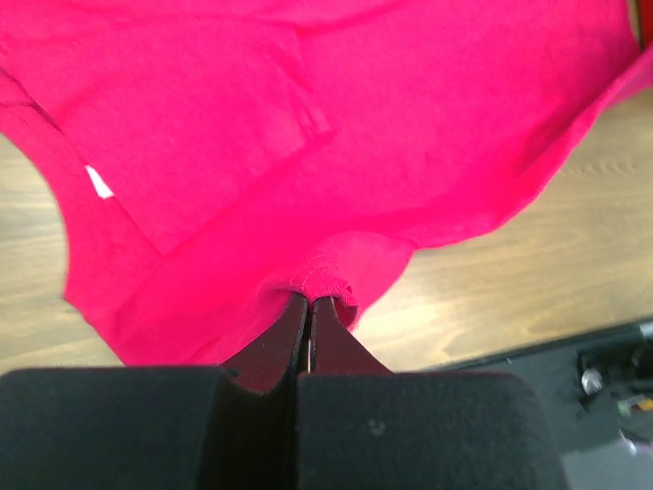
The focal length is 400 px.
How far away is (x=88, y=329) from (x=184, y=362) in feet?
0.248

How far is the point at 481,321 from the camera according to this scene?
41.4 cm

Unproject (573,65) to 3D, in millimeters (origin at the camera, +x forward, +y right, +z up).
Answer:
(454, 281, 211)

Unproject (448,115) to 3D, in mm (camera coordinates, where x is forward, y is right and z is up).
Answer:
(400, 120, 134)

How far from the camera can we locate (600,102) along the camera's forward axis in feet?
1.447

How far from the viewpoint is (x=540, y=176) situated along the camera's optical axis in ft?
1.399

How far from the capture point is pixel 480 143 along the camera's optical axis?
0.412m

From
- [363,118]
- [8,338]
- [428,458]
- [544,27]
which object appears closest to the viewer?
[428,458]

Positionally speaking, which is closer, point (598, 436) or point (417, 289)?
point (417, 289)

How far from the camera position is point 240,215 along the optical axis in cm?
33.3

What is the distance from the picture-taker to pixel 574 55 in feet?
1.490

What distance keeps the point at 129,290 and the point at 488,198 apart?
1.135ft

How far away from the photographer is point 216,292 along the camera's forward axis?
0.327 m

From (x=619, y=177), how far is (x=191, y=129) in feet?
1.606

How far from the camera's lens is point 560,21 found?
0.448 m

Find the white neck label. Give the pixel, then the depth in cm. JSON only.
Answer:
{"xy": [98, 183], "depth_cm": 29.9}

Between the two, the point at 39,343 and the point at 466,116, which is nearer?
the point at 39,343

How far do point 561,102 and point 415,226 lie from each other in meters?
0.242
